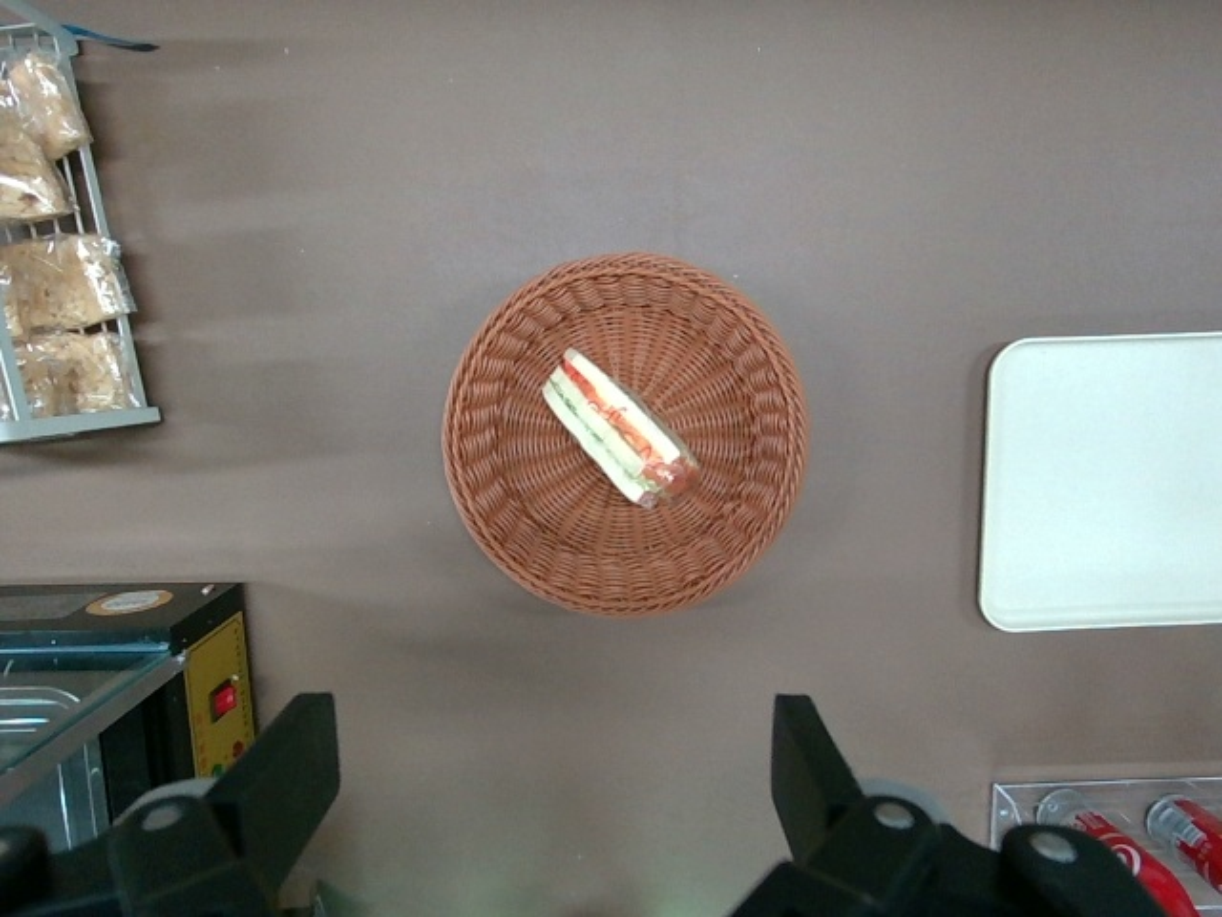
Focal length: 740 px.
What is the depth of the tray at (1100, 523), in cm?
66.3
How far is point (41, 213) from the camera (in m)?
0.541
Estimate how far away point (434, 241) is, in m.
0.606
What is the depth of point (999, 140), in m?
0.604
